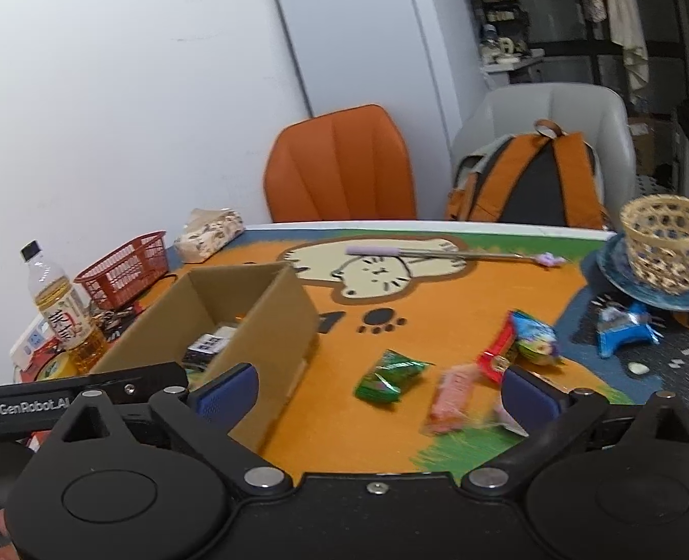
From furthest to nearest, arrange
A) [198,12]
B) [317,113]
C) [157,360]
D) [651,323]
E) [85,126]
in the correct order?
[317,113]
[198,12]
[85,126]
[157,360]
[651,323]

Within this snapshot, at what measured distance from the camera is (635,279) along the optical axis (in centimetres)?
30.2

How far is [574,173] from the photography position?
0.616 metres

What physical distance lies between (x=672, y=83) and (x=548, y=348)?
318.0 cm

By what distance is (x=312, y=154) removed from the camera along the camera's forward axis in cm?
118.9

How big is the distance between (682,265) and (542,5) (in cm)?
314.4

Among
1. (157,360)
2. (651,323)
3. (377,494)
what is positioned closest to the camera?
(377,494)

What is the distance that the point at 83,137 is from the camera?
0.725 metres

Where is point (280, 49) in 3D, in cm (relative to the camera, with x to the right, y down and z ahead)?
(-24.2, -80.5, 115.8)

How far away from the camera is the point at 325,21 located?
1045mm

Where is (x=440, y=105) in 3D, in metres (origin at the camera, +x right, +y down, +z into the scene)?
(0.279, -0.523, 1.038)

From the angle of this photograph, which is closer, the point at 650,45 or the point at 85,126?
the point at 85,126

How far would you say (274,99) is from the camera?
46.52 inches

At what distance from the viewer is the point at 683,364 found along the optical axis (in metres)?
0.225

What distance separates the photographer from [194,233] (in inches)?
29.32

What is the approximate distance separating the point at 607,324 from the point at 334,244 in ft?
1.461

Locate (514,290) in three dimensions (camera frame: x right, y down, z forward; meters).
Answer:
(0.186, 0.012, 0.391)

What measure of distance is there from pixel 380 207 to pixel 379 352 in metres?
0.854

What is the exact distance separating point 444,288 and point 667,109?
3.120m

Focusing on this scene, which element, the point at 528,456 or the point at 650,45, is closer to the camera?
the point at 528,456

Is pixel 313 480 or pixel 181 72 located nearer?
pixel 313 480

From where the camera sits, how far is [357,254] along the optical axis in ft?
1.877

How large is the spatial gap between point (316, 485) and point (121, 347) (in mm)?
355
